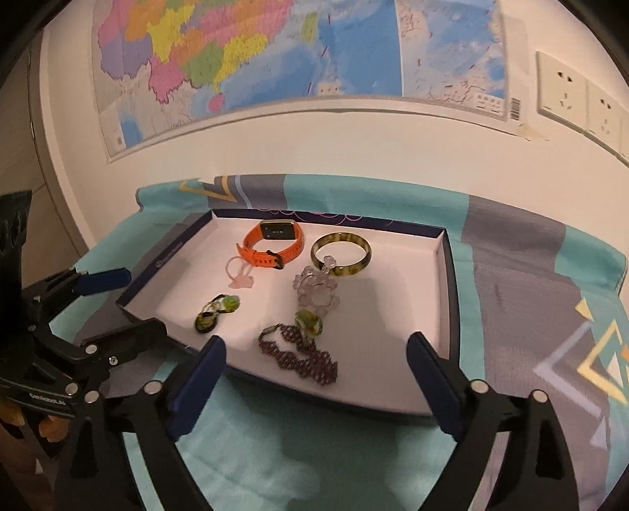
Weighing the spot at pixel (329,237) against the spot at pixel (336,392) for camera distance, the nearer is the spot at pixel (336,392).
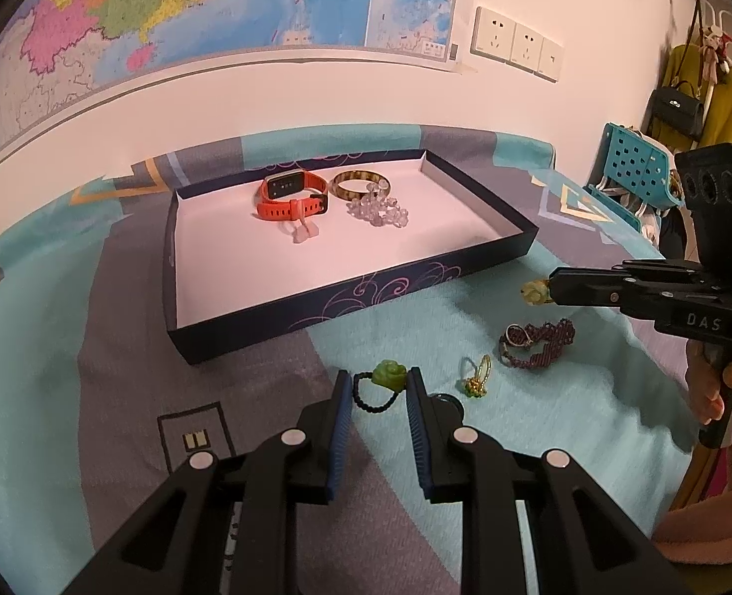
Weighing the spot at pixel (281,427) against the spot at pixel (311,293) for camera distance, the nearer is the spot at pixel (281,427).
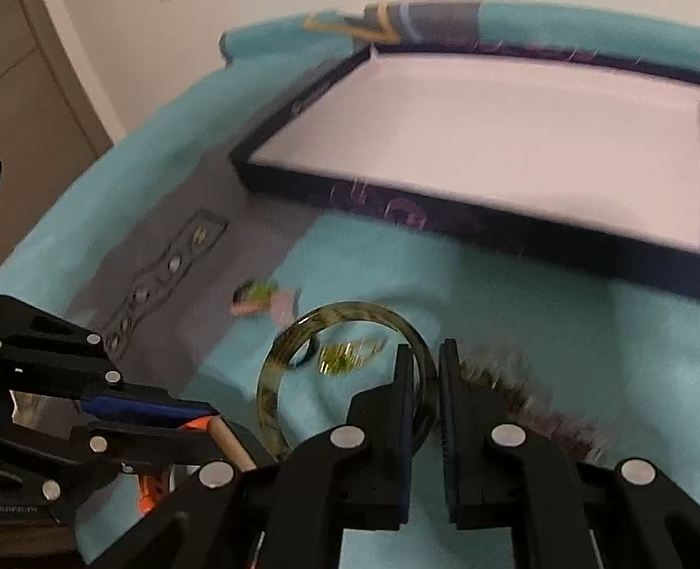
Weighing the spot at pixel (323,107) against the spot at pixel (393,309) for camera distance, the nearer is the spot at pixel (393,309).
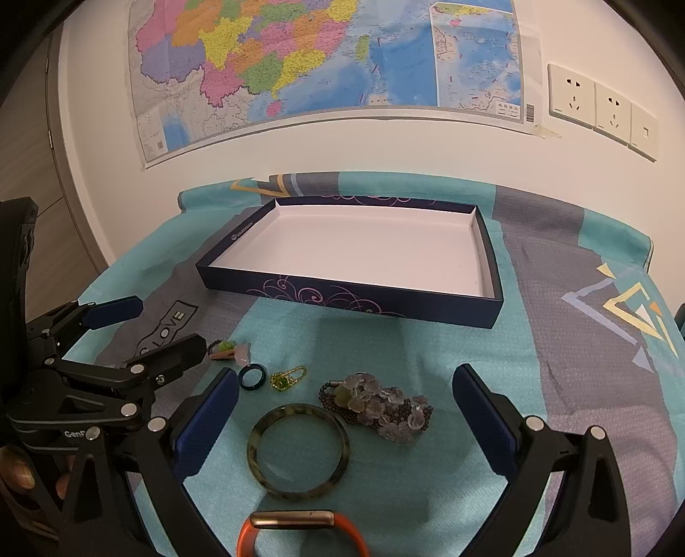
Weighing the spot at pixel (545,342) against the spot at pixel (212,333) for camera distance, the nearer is the spot at pixel (545,342).
